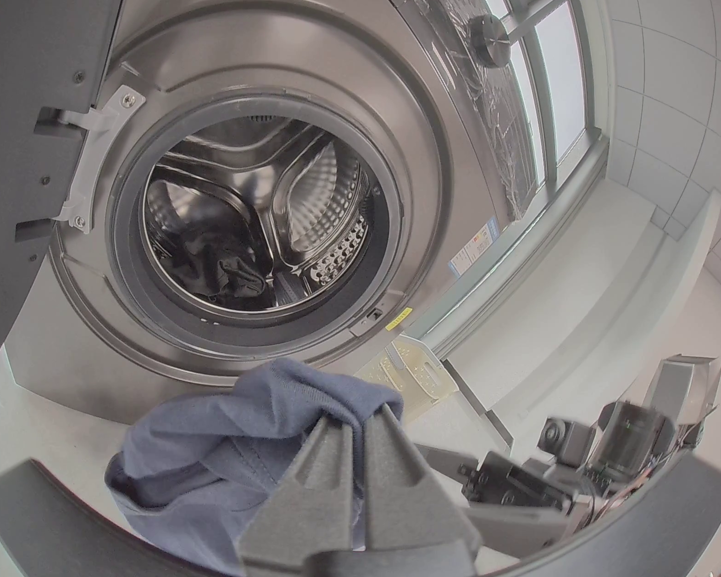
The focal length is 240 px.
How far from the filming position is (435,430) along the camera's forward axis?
1.28 metres

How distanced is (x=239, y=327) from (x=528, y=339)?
2.50 meters

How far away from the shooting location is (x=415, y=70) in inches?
6.33

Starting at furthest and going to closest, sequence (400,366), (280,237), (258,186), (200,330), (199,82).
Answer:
1. (400,366)
2. (280,237)
3. (258,186)
4. (200,330)
5. (199,82)

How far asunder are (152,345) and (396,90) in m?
0.39

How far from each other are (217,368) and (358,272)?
25.4 centimetres

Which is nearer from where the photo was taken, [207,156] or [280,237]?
[207,156]

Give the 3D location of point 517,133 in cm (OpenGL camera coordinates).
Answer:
(21.5, 20.5, -24.7)

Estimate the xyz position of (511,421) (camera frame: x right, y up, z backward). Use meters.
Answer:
(1.544, -1.386, -2.043)

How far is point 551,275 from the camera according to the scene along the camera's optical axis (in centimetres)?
201.5

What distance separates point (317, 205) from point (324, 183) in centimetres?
5.6

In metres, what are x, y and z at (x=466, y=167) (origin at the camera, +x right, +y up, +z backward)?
(0.131, 0.145, -0.255)

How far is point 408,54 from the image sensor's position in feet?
0.49

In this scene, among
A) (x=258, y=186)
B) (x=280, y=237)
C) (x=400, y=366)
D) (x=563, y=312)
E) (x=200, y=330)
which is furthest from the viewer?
(x=563, y=312)

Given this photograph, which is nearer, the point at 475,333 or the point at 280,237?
the point at 280,237

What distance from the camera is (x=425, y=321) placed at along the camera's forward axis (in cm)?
213.0

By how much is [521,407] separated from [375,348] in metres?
2.51

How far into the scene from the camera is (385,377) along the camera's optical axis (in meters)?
0.68

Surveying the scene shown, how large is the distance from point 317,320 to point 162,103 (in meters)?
0.32

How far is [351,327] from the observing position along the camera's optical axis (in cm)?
37.7

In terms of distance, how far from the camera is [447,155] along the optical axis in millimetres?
237

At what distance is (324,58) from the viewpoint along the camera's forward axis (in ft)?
0.45
